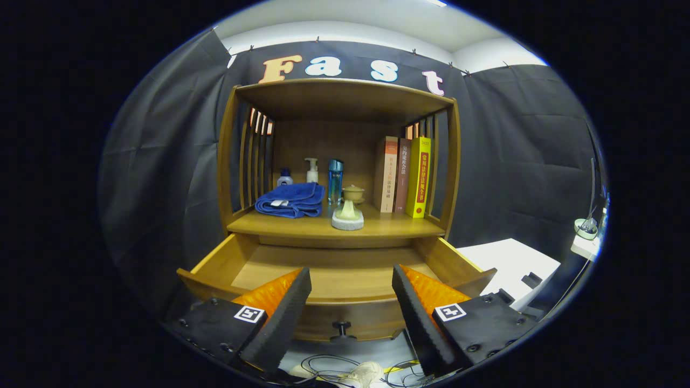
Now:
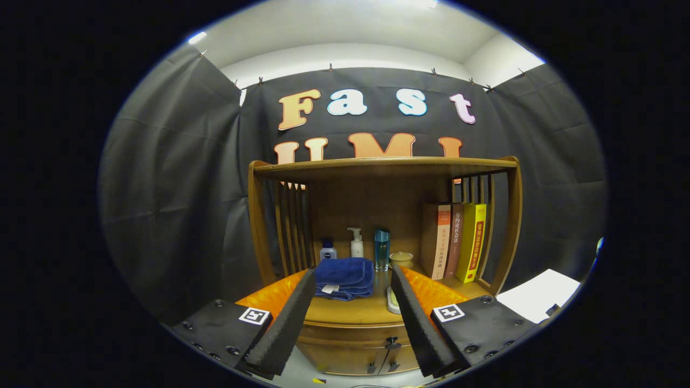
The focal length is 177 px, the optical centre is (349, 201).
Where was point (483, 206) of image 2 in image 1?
[427, 139]
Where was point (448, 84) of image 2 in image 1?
[424, 63]
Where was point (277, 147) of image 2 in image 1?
hidden
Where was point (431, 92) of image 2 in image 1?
[405, 66]
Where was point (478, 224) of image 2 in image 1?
[423, 155]
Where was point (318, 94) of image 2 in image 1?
[300, 58]
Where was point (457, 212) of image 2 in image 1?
[405, 145]
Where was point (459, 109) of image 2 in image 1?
[429, 83]
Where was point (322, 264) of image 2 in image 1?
[277, 188]
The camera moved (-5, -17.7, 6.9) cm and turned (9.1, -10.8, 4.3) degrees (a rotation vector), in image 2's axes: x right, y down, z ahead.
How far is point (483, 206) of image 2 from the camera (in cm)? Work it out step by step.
In image 1: (427, 139)
Lens distortion: too large to triangulate
Depth ≈ 38.5 cm
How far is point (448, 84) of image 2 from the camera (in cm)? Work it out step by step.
In image 1: (424, 63)
Lens distortion: too large to triangulate
Depth ≈ 83.3 cm
